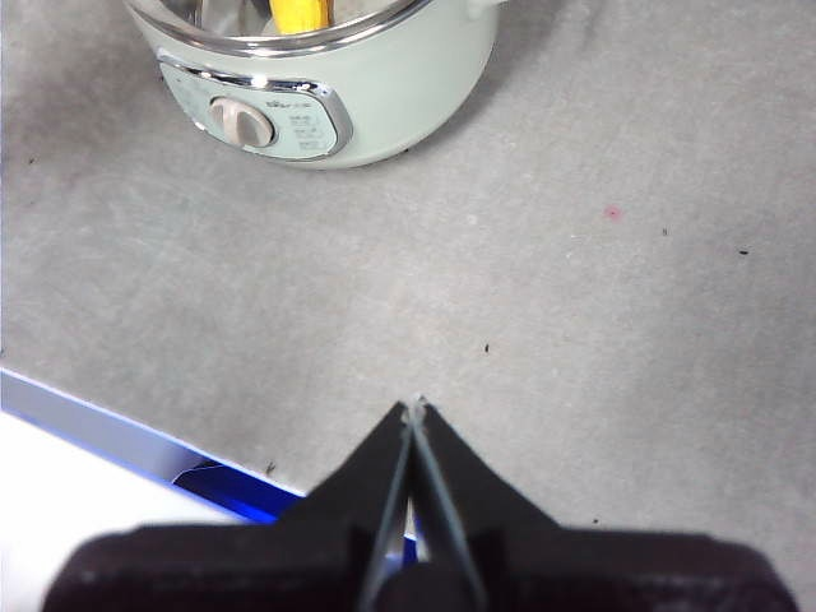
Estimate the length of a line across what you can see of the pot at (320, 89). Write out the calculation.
True size ≈ 20.5 cm
Edges: (166, 84), (476, 84)
Size in pixels = 476 - 166 = 310 px
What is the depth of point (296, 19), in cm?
40.8
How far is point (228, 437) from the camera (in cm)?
38.3
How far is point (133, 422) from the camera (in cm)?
39.0
